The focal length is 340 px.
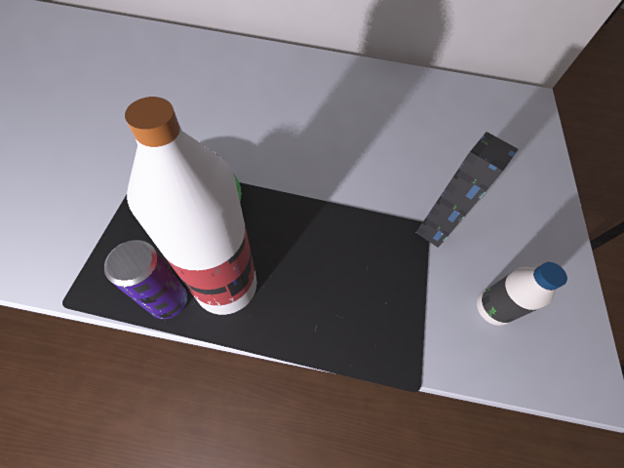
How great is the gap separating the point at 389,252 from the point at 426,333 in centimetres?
13.0

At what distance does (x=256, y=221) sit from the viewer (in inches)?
21.50

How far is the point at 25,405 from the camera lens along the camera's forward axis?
3.144ft

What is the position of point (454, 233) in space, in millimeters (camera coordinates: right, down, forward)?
(233, -1, 560)

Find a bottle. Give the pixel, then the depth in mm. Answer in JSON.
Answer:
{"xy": [521, 292], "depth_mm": 414}

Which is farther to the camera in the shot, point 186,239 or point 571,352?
point 571,352

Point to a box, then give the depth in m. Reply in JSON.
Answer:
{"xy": [466, 187], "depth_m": 0.426}

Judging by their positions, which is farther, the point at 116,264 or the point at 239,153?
the point at 239,153

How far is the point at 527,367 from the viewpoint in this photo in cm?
46.4

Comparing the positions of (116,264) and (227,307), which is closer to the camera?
(116,264)

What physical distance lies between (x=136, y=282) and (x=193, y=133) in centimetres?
36.8

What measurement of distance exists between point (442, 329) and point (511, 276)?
117 millimetres

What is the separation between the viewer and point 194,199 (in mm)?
260

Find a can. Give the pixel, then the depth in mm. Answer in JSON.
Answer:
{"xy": [145, 279], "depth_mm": 356}

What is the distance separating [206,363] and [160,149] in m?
0.950

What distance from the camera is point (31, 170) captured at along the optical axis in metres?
0.570

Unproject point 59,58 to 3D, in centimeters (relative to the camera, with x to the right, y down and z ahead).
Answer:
(-52.1, -36.4, 71.0)

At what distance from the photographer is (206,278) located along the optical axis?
356 mm

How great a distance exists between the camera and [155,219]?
0.264m

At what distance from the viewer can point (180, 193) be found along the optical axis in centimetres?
25.3
